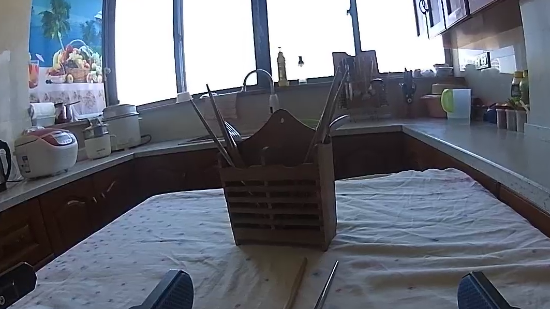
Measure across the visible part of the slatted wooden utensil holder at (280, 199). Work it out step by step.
Physical span ≈ 19.0 cm
Edges: (272, 114), (282, 244)
Apparent span = √((282 - 272)² + (244 - 114)²) = 130 px
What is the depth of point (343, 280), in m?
0.337
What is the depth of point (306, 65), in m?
2.097
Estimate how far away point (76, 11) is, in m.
1.595
